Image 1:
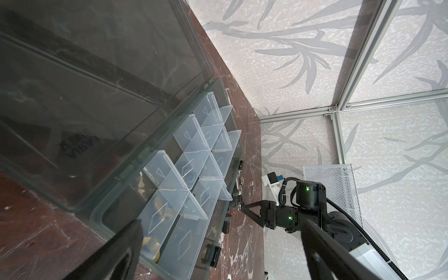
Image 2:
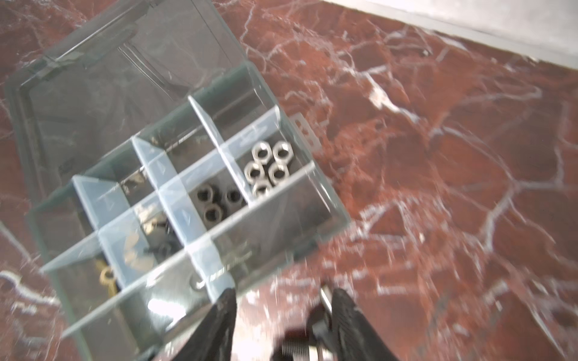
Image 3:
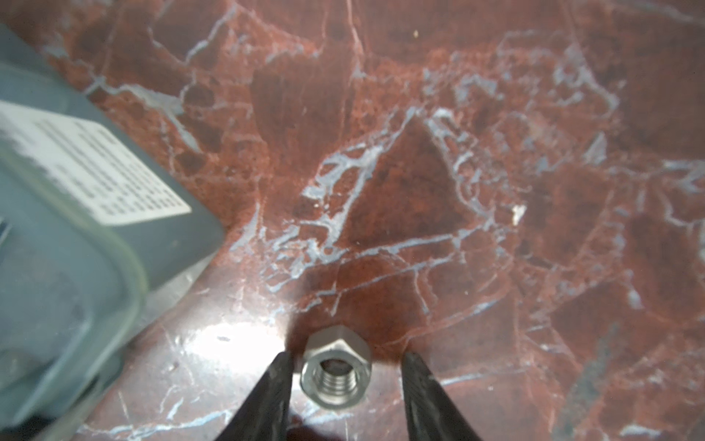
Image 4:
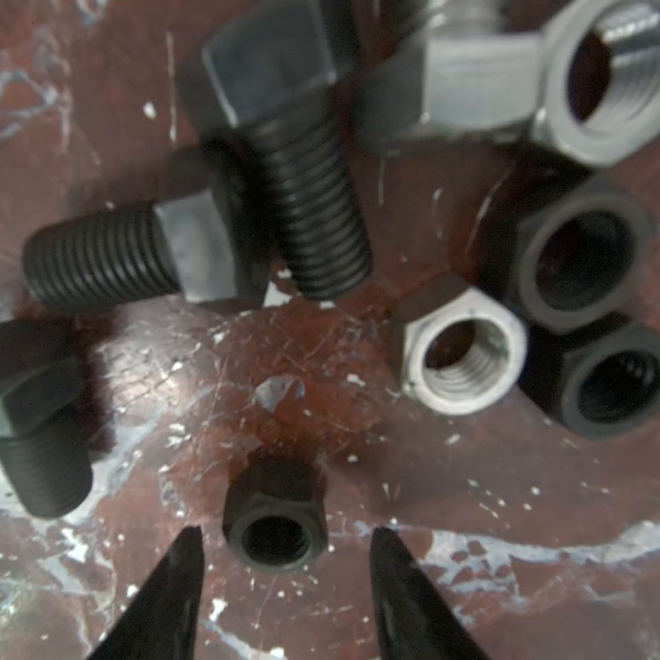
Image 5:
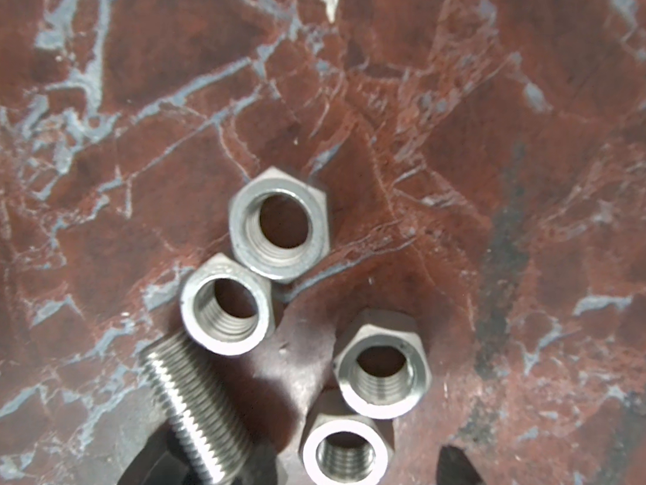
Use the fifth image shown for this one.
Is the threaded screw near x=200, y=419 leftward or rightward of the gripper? left
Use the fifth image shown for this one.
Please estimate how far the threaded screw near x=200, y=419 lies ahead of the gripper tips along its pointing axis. ~12 millimetres
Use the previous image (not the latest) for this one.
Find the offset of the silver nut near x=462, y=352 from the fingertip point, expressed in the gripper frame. 41 millimetres right, then 46 millimetres up, then 10 millimetres forward
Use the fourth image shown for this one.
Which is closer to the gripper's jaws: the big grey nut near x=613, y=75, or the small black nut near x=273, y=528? the small black nut
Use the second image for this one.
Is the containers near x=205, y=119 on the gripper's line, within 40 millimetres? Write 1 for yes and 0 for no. 0
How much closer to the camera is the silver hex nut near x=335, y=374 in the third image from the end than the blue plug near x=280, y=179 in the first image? 387 millimetres
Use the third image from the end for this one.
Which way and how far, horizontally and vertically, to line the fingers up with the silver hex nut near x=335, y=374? 2 millimetres left, then 6 millimetres down
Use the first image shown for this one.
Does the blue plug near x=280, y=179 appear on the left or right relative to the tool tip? right
